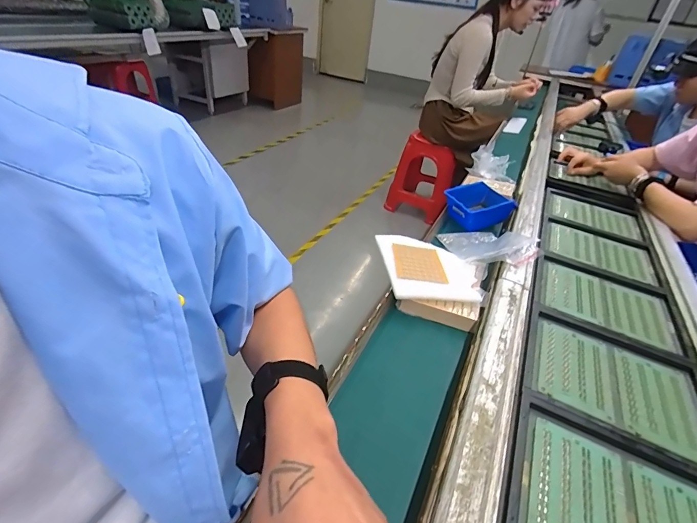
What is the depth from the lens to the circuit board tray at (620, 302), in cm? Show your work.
Opposite edges: (541, 282), (675, 329)
True span across the line of sight ≈ 23.1 cm
Span in the image = √((675 - 541)² + (329 - 282)²) = 142 px
Focal length ≈ 370 px
Depth = focal length × true span / span in the image = 370 × 23.1 / 142 = 60.2 cm
